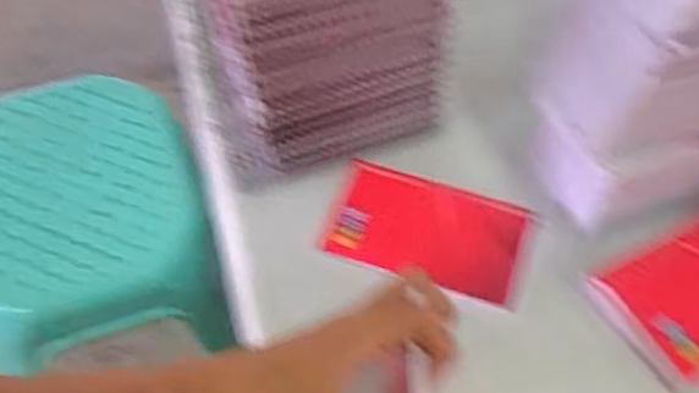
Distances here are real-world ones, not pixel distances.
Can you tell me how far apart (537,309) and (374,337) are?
0.432 feet

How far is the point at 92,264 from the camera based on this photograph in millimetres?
736

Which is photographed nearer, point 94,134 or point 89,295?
point 89,295

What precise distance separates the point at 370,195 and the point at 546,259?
0.406 feet

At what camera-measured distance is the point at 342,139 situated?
0.479 metres

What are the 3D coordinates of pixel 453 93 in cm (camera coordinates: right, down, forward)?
(7.3, -7.1, 49.7)

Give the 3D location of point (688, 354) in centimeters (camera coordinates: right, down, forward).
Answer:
(20.2, 9.4, 40.4)

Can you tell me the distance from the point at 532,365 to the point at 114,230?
0.504 metres

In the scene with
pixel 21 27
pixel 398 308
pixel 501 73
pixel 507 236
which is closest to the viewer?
pixel 398 308

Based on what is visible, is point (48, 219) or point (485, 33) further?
point (48, 219)

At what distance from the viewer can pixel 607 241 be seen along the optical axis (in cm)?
44.9

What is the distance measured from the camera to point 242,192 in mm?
478

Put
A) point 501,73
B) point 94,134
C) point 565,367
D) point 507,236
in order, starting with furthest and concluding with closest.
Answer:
point 94,134 → point 501,73 → point 507,236 → point 565,367

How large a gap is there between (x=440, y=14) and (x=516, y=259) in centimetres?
15.9

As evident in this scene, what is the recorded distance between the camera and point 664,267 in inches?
16.97

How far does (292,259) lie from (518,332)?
0.494ft

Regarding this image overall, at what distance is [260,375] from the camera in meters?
0.351

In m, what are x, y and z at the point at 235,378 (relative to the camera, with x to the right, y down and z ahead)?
(-0.057, 0.092, 0.353)

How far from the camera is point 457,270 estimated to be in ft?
1.461

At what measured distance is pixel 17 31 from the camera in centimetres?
190.8

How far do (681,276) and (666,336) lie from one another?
0.042 meters

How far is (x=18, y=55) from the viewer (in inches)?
75.41

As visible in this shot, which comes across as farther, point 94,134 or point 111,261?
point 94,134
